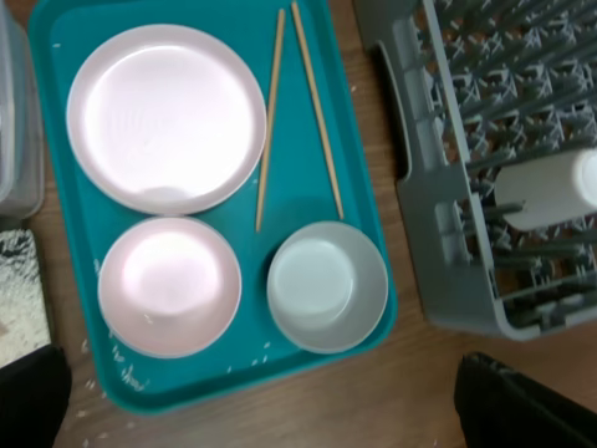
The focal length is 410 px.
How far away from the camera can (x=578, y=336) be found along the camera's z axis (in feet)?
1.72

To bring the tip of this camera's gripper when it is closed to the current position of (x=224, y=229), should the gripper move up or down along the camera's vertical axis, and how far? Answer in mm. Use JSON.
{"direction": "up", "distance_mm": 29}

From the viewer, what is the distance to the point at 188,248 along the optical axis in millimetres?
374

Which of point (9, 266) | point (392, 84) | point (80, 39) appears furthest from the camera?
point (392, 84)

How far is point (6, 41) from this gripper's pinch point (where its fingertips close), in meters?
0.31

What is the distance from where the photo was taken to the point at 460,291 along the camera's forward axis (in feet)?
1.33

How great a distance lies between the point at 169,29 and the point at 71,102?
117 mm

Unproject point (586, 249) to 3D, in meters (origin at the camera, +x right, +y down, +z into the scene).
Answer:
(0.340, 0.030, 0.504)

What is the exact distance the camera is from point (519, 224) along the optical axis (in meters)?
0.44

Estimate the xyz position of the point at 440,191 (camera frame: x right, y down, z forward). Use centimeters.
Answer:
(13.8, -3.2, 40.5)

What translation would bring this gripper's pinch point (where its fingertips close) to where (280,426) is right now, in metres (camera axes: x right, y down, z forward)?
(-0.010, 0.170, 0.310)

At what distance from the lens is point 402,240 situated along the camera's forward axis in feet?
1.52

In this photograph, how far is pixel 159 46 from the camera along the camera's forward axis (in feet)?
1.27

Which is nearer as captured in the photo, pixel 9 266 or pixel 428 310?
pixel 9 266

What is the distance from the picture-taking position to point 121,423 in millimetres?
361

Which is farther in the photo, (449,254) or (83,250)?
(449,254)

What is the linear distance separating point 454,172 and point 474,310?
0.13 metres

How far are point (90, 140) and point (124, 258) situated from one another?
0.12 metres

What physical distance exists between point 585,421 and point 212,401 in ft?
1.23

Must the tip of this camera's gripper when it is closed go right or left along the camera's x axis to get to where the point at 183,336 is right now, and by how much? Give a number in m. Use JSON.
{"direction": "left", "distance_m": 0.097}

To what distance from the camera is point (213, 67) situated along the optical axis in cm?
40.4

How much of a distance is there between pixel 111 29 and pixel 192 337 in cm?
31.1

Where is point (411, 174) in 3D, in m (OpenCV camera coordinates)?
(0.118, -0.052, 0.439)

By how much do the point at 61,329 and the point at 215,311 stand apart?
0.14 metres

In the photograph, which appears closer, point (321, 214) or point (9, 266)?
point (9, 266)

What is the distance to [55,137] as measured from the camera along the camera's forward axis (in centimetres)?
35.4

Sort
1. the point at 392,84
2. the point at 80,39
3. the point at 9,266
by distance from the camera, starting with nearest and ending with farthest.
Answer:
the point at 9,266 < the point at 80,39 < the point at 392,84
